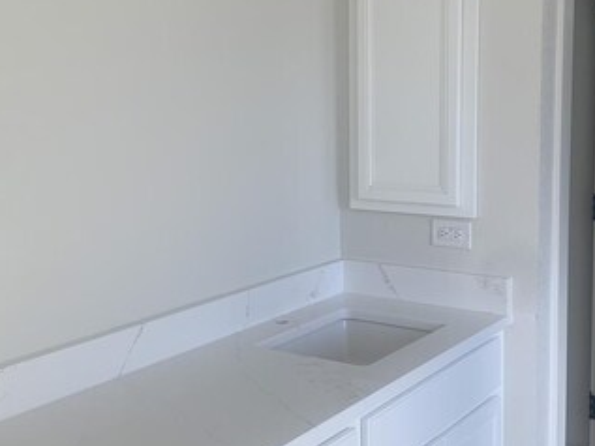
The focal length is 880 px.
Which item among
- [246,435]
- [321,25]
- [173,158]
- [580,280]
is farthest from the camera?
[580,280]

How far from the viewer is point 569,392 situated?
133 inches

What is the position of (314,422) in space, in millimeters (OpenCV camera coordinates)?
(35, 390, 1736)

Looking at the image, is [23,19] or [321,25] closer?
[23,19]

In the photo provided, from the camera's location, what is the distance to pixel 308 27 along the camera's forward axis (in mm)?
2568

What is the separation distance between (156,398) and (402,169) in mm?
1035

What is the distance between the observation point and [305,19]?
100 inches

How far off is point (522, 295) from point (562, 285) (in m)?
0.18

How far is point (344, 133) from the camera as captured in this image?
2707mm

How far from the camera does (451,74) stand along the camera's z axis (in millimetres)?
2414

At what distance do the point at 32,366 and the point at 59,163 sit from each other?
0.42 meters

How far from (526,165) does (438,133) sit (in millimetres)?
268

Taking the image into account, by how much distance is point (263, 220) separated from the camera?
2456mm

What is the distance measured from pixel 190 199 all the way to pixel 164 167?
0.41 feet

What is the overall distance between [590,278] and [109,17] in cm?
211

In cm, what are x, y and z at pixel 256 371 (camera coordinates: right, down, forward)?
(-9, 34, 205)

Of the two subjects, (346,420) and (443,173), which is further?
(443,173)

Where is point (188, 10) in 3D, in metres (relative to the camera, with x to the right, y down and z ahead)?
(-0.26, -0.52, 2.14)

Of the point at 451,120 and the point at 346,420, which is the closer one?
the point at 346,420

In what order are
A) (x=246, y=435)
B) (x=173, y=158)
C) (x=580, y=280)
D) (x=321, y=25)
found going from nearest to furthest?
1. (x=246, y=435)
2. (x=173, y=158)
3. (x=321, y=25)
4. (x=580, y=280)

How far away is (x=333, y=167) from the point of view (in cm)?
272

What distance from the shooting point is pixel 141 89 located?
2038 millimetres

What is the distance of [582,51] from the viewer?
123 inches
